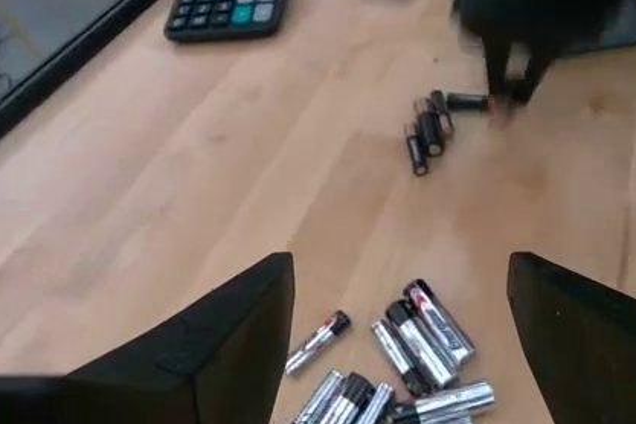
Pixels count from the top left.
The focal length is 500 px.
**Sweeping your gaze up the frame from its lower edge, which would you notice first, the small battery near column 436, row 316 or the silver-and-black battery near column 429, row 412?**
the silver-and-black battery

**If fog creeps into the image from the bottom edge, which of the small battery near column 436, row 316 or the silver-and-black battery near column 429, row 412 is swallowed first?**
the silver-and-black battery

